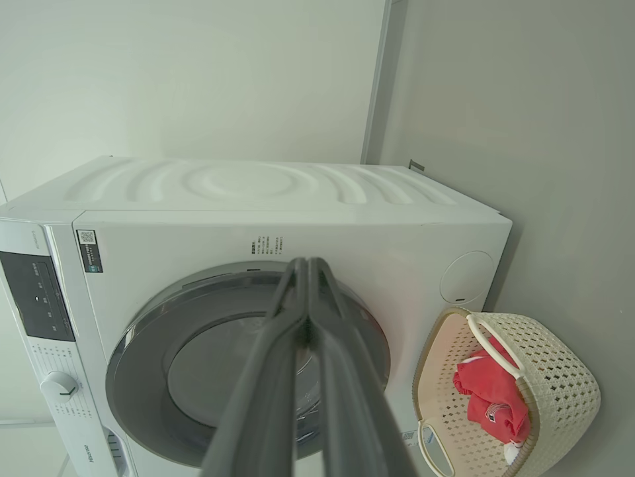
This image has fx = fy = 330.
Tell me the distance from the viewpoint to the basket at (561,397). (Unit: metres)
I'd say 0.371 metres.
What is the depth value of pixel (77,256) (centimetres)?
Close to 37.6 centimetres.
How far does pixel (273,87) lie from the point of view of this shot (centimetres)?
The depth is 88.1 centimetres.
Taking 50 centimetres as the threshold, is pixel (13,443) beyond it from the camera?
yep
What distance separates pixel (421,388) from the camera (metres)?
0.617 metres, roughly.
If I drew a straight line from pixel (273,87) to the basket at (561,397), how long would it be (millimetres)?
I get 873 millimetres.
